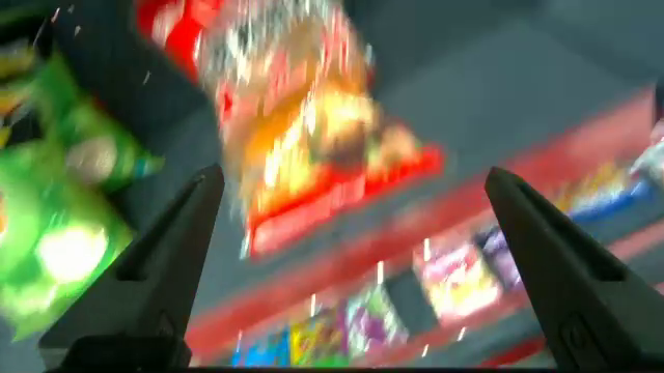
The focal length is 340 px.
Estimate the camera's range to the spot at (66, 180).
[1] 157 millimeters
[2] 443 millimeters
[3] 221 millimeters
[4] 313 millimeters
4

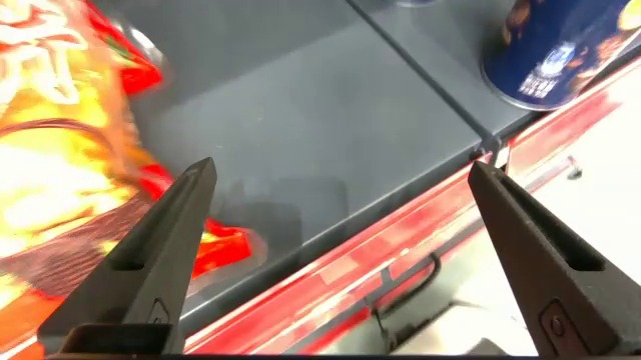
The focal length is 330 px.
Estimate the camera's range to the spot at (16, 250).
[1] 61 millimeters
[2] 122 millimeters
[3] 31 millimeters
2

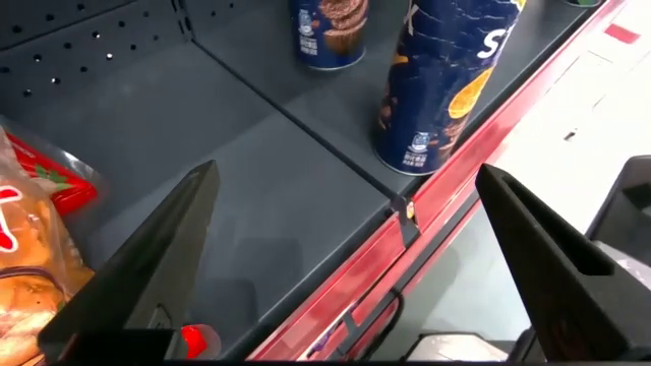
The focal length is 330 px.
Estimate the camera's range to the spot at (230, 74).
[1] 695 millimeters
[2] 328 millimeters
2

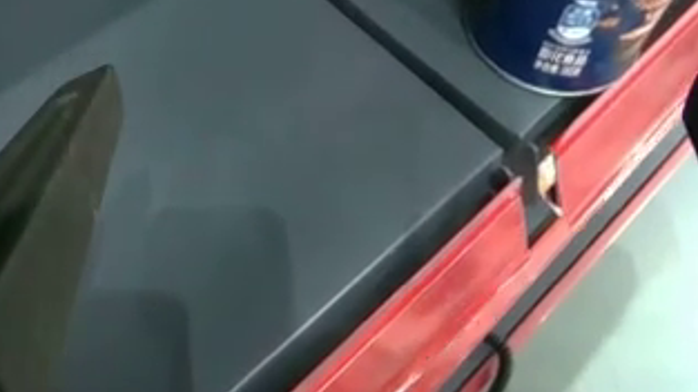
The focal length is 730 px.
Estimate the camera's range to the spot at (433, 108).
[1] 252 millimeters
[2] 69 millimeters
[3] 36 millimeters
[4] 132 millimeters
1

